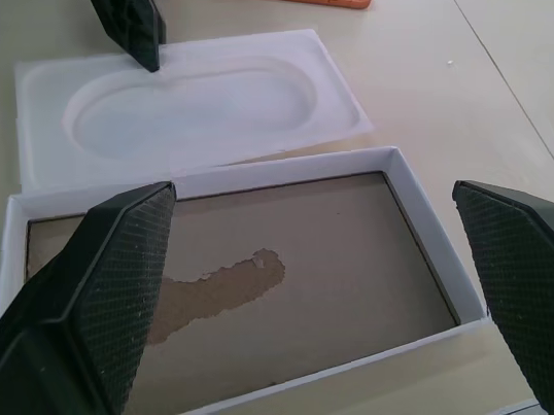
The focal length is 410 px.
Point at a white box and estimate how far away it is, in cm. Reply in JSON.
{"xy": [25, 208], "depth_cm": 17.7}
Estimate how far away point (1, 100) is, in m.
0.21
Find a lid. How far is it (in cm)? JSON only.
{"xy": [545, 271], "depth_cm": 6.7}
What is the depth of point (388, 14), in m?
0.34
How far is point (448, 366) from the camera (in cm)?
16.8
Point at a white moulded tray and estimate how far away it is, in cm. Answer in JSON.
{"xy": [229, 100], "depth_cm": 24.2}
